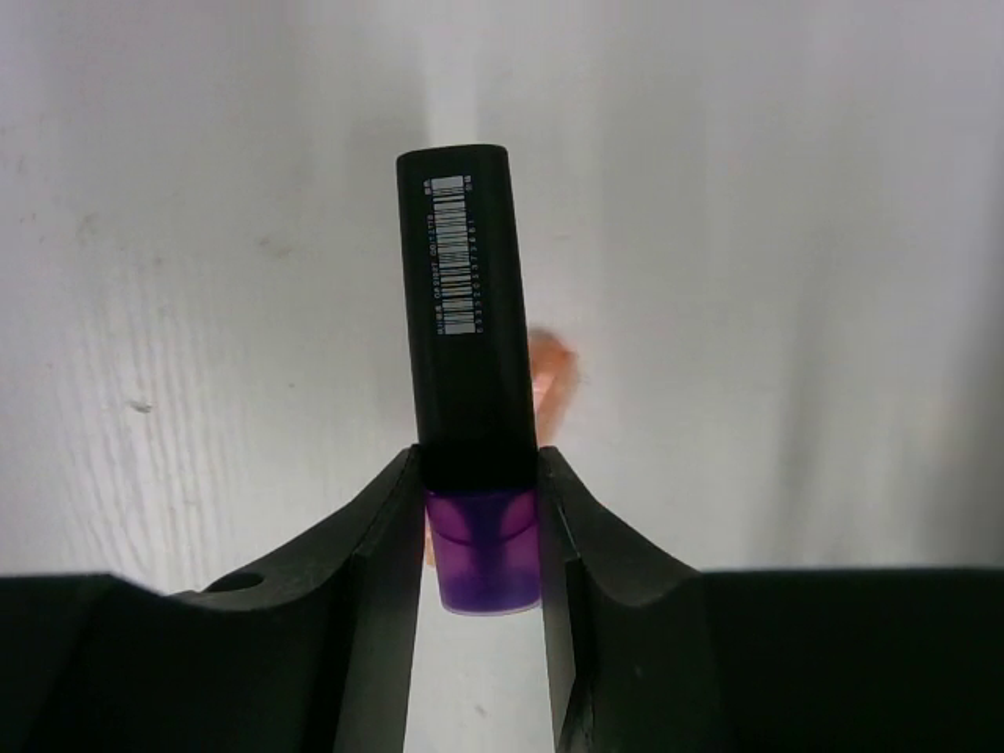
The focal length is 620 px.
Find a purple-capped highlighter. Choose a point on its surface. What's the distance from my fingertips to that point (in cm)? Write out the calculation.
Where the fingertips would meet: pixel (483, 461), depth ≈ 14.9 cm
Purple-capped highlighter: pixel (455, 189), depth ≈ 12.7 cm
Ahead = object depth − fingertip depth = 12.7 − 14.9 = -2.2 cm
Right of the fingertips ≈ -0.5 cm
Down from the fingertips ≈ -5.9 cm
Distance = √(ahead² + right² + down²) = √((-2.2)² + (-0.5)² + (-5.9)²) = 6.3 cm
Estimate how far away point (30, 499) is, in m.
0.184
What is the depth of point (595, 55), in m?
0.175
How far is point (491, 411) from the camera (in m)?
0.130
